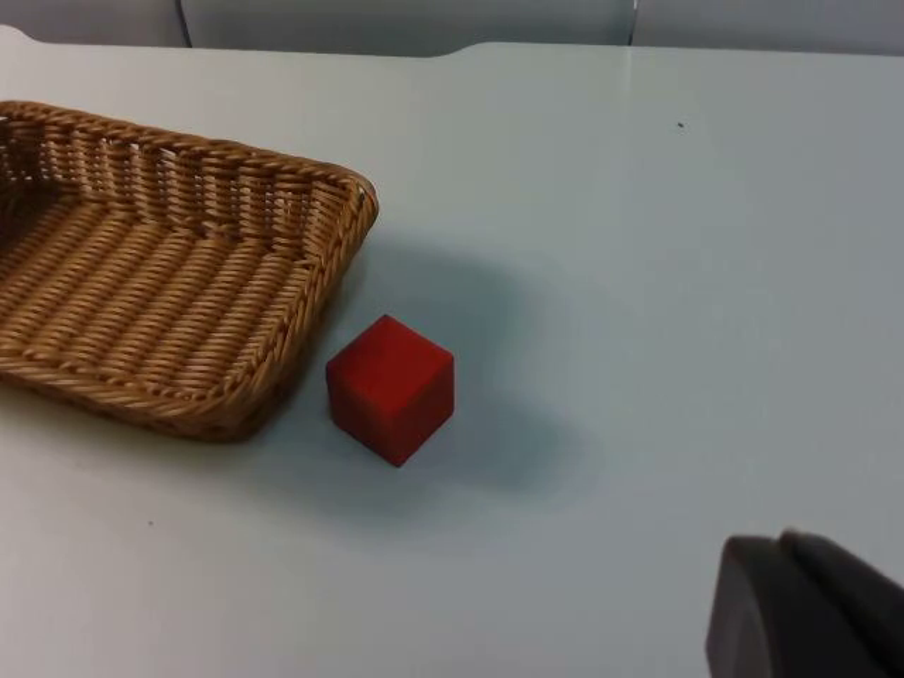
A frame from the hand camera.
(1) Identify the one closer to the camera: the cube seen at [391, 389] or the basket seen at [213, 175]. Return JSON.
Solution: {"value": "cube"}
